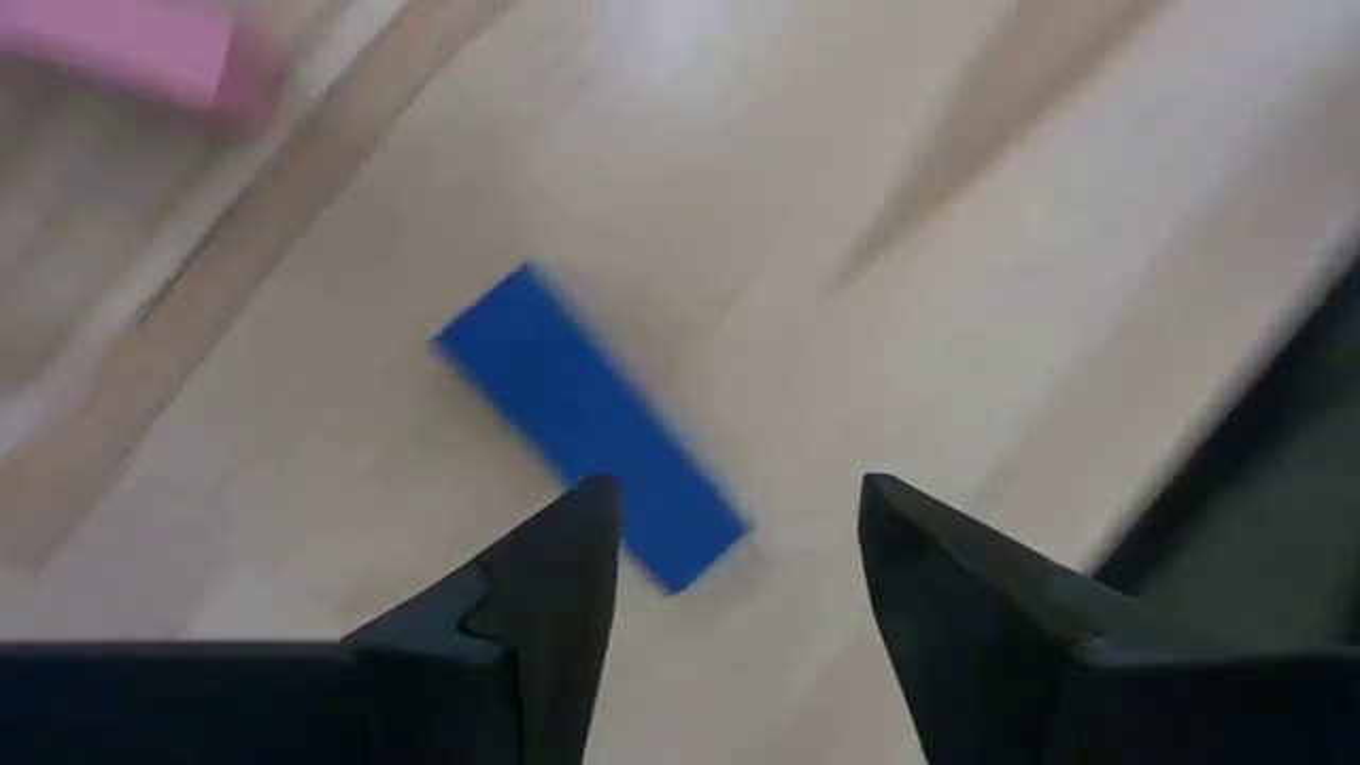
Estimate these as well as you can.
<question>How wide is the blue block at pixel (517, 343) from the gripper's point of view, in inches?</question>
<answer>Roughly 0.9 inches.</answer>
<question>length the blue block at pixel (517, 343) please
I need it in inches.</question>
<answer>I'd guess 3.0 inches.</answer>
<question>Compute the norm of the vector from the pink block at pixel (181, 54) to the blue block at pixel (517, 343). I need it in inches.</question>
<answer>Estimated: 2.7 inches.</answer>
